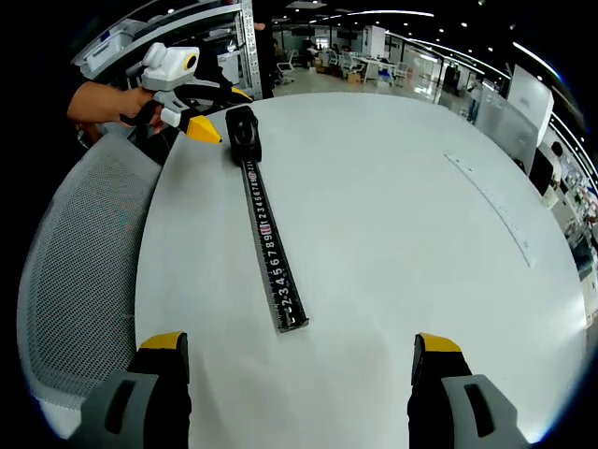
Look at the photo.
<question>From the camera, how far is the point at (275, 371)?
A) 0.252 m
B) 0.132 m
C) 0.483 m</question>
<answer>B) 0.132 m</answer>
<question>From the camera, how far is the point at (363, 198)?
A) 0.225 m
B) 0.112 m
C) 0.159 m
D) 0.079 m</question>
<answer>A) 0.225 m</answer>
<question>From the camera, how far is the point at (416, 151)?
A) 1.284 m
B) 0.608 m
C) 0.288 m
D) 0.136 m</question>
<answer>C) 0.288 m</answer>
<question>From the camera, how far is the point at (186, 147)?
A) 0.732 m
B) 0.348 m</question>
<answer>B) 0.348 m</answer>
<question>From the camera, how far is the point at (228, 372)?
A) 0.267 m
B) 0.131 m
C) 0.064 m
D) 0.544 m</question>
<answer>B) 0.131 m</answer>
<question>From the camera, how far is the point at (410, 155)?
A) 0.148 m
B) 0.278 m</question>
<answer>B) 0.278 m</answer>
